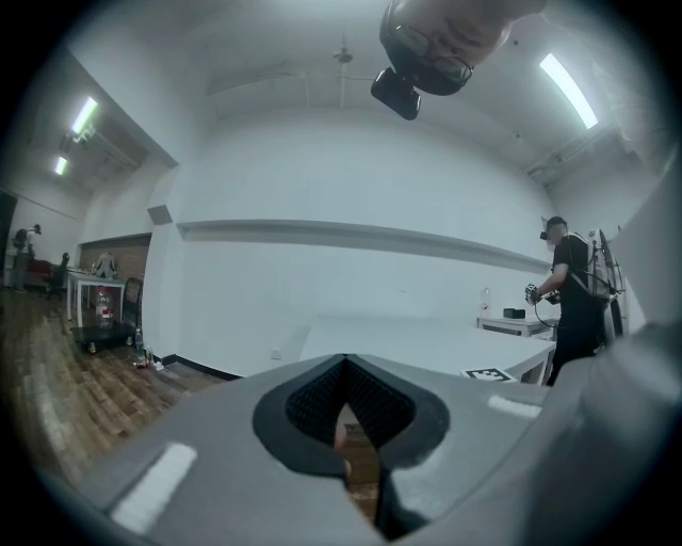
the point at (486,267) depth estimate (m) ... 1.3
estimated depth of the point at (400,255) (m) ... 1.3
sensor-to-point at (201,352) distance (m) ... 1.2
Distance (the point at (400,255), the point at (254,256)) (m) ... 1.2
distance camera to the point at (254,256) (m) ... 1.3
